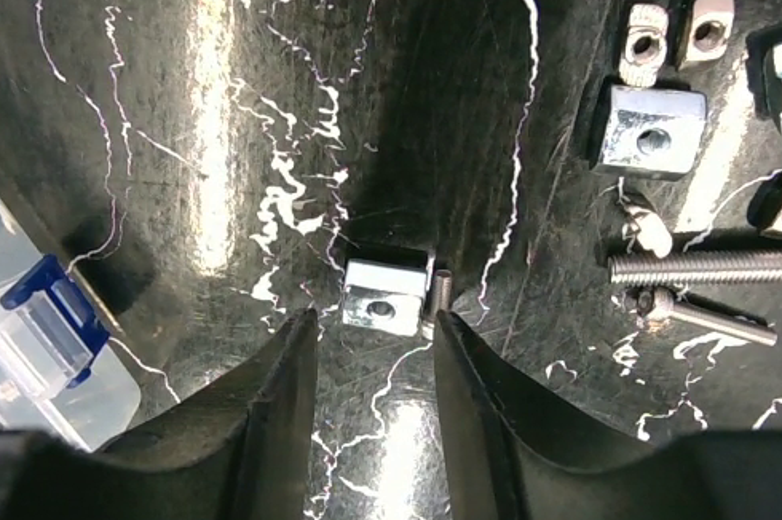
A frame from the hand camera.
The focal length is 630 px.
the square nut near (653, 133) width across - 0.019 metres
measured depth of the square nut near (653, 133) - 0.129 metres
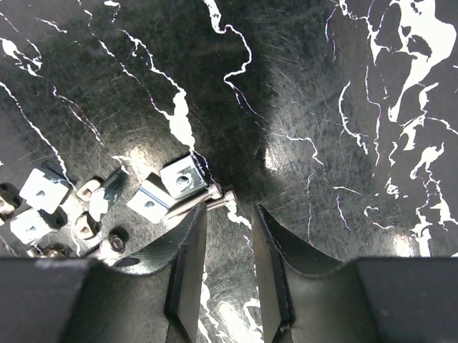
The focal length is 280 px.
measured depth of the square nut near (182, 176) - 0.147 metres
